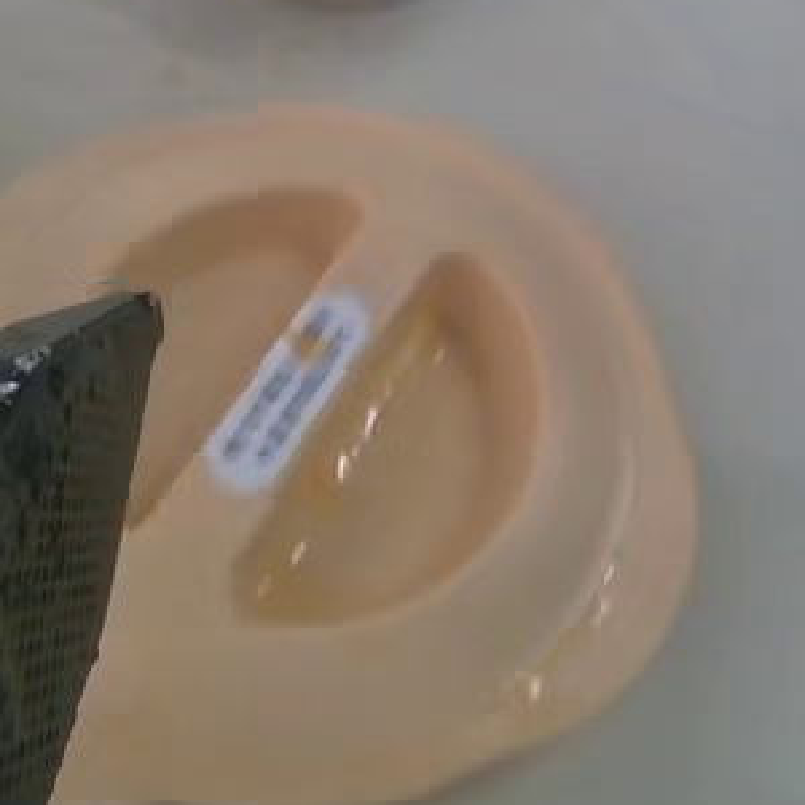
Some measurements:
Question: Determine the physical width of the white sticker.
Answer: 1.2 cm

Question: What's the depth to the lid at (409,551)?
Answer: 16.5 cm

